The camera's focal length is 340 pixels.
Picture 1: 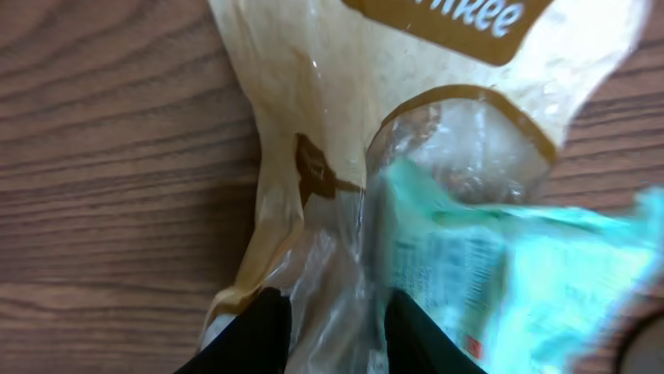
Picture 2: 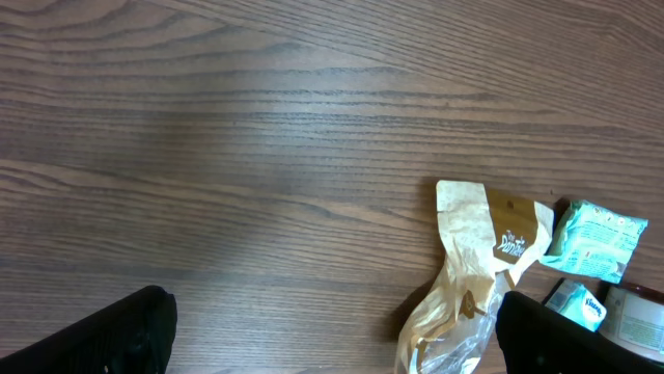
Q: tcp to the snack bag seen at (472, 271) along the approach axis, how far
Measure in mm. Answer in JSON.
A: {"value_mm": 152}
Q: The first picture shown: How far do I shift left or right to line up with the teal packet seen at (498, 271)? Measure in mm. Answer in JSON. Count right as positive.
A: {"right_mm": 43}
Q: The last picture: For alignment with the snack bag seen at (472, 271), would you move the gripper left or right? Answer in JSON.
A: {"value": "right"}
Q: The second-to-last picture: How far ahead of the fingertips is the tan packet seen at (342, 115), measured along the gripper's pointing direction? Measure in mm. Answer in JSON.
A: {"value_mm": 57}
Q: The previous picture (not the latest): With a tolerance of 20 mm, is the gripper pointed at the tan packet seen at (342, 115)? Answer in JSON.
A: {"value": false}
